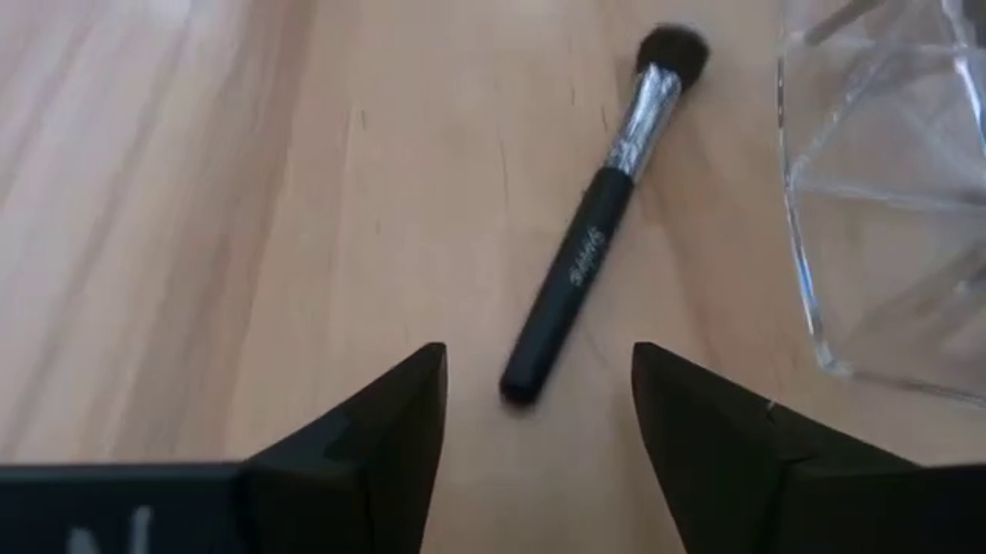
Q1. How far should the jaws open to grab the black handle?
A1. 1 centimetre

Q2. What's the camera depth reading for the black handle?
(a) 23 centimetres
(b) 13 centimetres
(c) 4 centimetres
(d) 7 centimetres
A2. b

